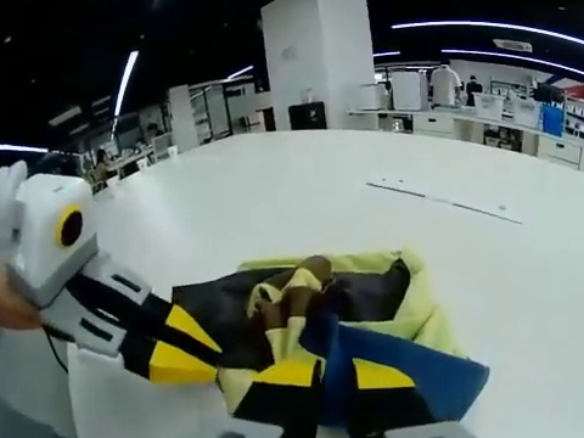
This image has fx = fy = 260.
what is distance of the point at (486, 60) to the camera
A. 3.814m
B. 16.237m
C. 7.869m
A
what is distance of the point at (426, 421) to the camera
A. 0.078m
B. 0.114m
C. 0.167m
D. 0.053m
D
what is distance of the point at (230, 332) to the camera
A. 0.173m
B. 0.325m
A
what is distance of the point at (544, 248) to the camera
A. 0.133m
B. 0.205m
B
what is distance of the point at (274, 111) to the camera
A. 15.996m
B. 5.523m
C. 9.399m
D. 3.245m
D
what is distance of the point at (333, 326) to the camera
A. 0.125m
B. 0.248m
A
